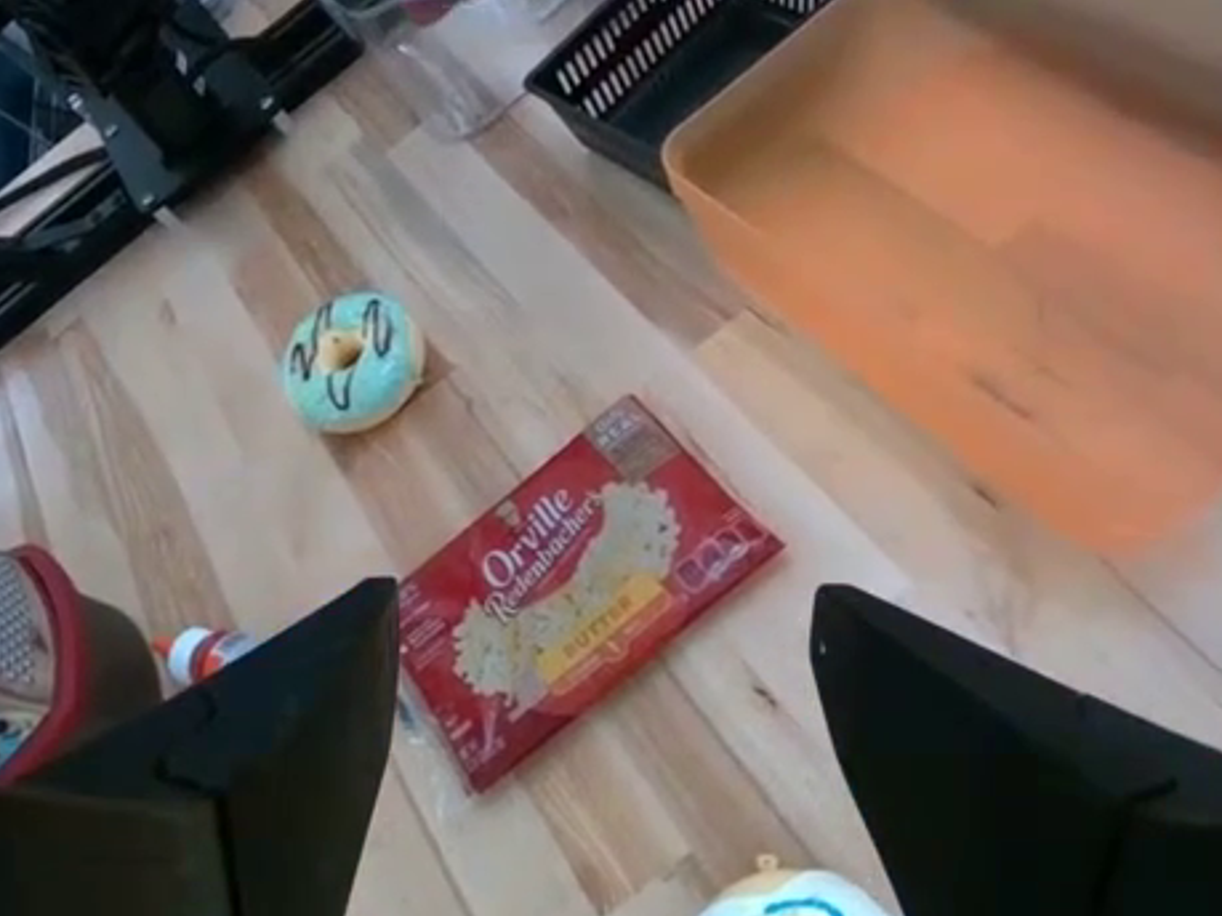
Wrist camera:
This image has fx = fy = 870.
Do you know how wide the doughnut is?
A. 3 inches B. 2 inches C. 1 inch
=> A.
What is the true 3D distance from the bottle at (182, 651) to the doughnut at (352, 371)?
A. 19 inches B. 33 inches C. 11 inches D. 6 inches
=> D.
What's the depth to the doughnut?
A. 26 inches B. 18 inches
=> B.
